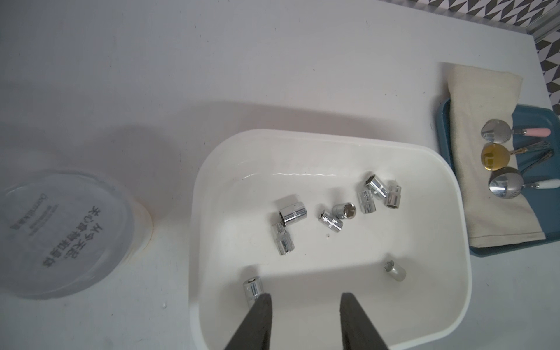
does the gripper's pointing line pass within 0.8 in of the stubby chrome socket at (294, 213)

No.

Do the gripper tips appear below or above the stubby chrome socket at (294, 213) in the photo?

The gripper tips appear below the stubby chrome socket at (294, 213) in the photo.

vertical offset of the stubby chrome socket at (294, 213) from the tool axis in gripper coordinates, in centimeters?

Move 3.2 cm down.

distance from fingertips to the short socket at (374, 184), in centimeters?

Something like 18.1 cm.

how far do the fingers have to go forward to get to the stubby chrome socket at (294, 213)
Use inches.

About 4.4 in.

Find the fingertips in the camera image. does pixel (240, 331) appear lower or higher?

In the camera image, pixel (240, 331) appears lower than the fingertips.

